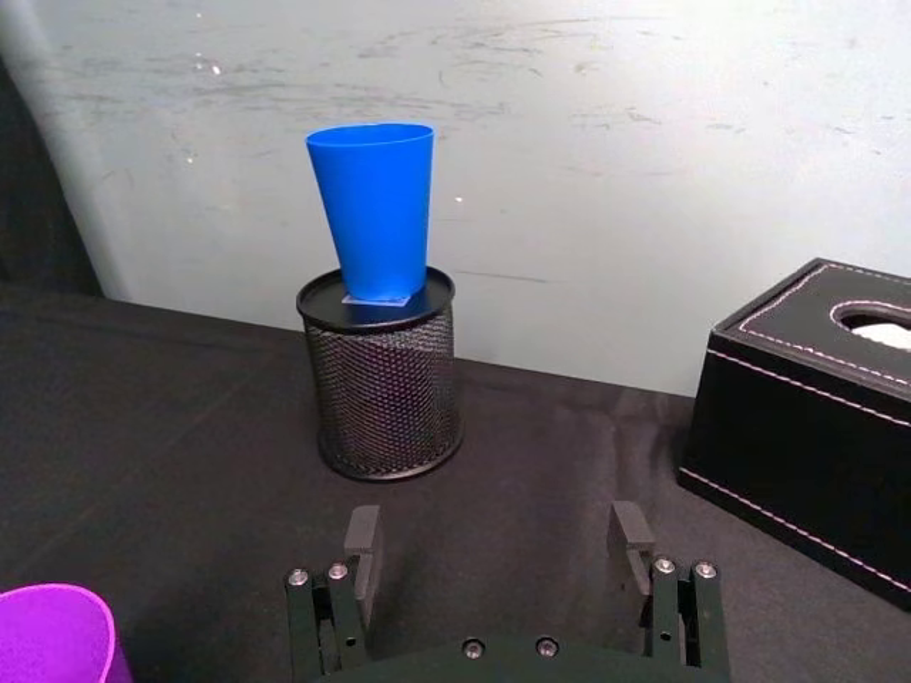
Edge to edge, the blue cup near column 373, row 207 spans 5 cm.
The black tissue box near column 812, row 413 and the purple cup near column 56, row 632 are 28 cm apart.
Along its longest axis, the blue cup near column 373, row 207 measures 10 cm.
